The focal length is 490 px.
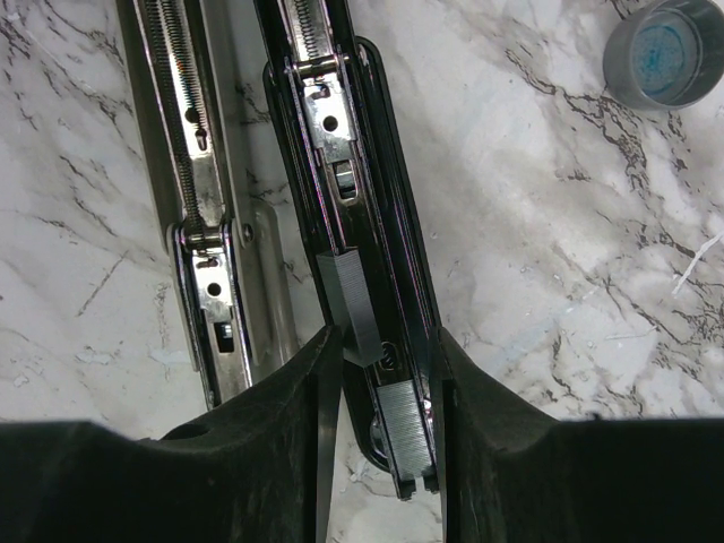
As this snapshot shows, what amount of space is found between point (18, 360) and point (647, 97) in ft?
0.767

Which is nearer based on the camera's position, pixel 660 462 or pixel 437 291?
pixel 660 462

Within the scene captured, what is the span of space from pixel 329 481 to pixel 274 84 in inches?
3.92

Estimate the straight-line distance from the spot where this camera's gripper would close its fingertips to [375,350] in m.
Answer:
0.015

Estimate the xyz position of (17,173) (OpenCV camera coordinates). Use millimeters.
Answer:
(-113, -32, 171)

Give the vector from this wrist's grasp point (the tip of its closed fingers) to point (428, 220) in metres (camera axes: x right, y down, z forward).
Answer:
(0.015, -0.038, 0.021)

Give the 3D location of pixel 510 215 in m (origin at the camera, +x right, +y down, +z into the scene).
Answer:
(0.052, -0.020, 0.168)

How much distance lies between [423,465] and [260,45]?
0.138m

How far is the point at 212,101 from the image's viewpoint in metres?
0.144

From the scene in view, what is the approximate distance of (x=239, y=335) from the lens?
15.6cm

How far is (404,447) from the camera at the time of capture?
0.143 metres

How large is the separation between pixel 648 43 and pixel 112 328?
208mm

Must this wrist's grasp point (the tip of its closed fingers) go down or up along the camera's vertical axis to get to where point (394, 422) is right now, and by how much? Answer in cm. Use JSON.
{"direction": "down", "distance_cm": 2.4}

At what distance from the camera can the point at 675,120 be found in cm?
15.7

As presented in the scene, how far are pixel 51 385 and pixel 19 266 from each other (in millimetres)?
46

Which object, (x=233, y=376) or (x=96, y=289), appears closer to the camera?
(x=233, y=376)

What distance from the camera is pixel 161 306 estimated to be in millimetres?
183

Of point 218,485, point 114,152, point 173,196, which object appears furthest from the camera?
point 114,152

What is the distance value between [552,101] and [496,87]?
2.0cm

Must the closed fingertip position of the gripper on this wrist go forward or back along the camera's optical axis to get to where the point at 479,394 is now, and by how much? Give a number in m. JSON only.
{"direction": "back", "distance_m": 0.060}

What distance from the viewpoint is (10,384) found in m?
0.193

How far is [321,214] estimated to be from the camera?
0.429 ft

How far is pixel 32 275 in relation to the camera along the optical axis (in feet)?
0.594

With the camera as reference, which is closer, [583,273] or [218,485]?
[218,485]

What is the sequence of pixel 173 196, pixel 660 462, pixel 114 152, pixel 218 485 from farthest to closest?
pixel 114 152 > pixel 173 196 > pixel 218 485 > pixel 660 462

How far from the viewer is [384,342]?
13.7 cm

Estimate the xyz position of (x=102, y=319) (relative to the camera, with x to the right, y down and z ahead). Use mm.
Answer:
(-93, 17, 185)
